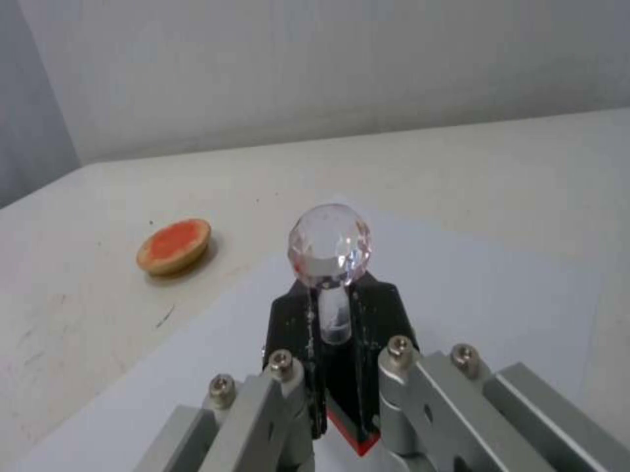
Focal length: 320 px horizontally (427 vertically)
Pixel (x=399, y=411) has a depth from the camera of 3.4 inches.
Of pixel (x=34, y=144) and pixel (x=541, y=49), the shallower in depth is pixel (x=541, y=49).
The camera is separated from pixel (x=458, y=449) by 2.5 inches.
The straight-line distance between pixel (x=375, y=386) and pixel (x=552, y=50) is 17.2 inches.
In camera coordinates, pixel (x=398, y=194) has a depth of 11.7 inches.
